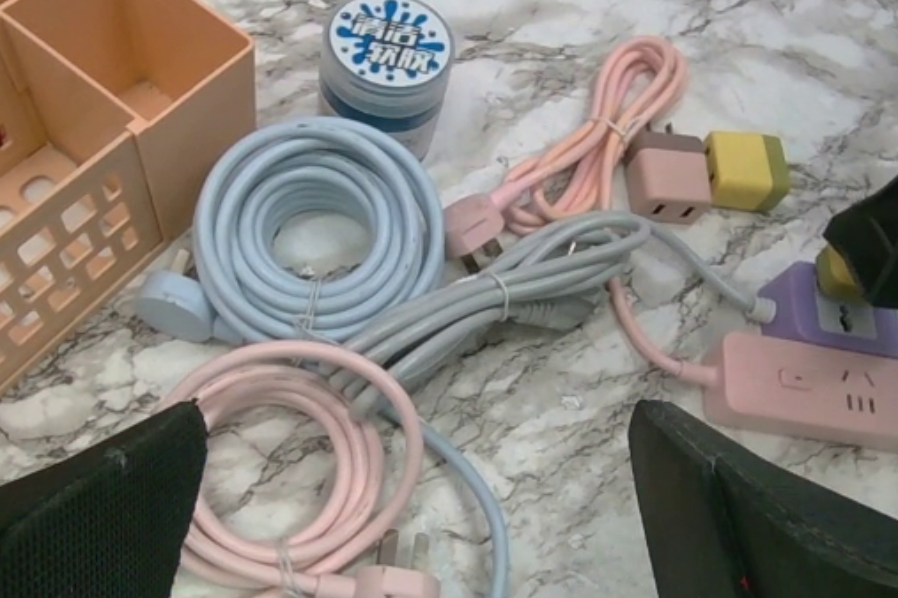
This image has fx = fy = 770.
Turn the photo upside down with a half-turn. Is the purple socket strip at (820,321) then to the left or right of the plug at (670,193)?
Left
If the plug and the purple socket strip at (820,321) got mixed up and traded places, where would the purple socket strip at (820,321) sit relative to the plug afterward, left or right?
Left
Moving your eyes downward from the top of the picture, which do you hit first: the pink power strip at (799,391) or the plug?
The plug
